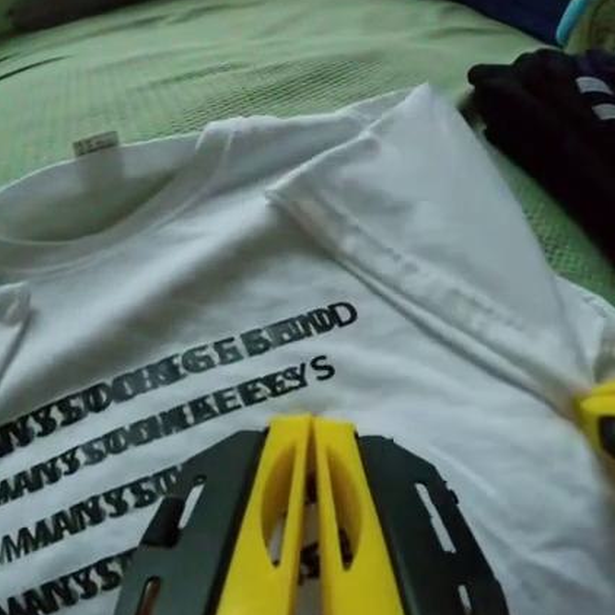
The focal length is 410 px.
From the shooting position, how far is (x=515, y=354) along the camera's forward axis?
8.51 inches

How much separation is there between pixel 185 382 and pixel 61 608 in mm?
121

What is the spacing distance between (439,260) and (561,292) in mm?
88

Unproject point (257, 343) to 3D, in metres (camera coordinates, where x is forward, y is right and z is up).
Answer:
(0.215, -0.026, -0.018)

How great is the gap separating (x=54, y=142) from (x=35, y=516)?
0.349 m

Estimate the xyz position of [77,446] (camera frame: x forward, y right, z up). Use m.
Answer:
(0.170, -0.111, -0.059)

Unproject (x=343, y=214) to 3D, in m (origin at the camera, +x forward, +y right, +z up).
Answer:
(0.273, 0.023, 0.061)

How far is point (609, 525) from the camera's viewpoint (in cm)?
15.3

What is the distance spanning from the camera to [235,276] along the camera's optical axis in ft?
0.791

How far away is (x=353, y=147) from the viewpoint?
311 millimetres

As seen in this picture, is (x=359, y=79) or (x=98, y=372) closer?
(x=98, y=372)

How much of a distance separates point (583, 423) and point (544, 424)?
24 mm

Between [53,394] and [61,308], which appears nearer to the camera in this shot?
[53,394]

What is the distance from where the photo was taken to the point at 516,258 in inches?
10.47

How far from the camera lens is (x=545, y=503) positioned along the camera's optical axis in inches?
6.32

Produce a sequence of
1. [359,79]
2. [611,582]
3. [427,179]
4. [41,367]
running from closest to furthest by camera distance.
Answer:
1. [611,582]
2. [41,367]
3. [427,179]
4. [359,79]

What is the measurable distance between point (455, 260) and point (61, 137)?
1.207 ft

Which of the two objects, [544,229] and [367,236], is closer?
[367,236]

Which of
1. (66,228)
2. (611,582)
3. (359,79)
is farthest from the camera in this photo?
(359,79)

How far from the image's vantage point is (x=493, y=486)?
16.5 centimetres

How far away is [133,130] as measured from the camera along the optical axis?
35.9 centimetres

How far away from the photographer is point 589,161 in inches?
11.28

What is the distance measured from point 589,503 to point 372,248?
19.3 cm
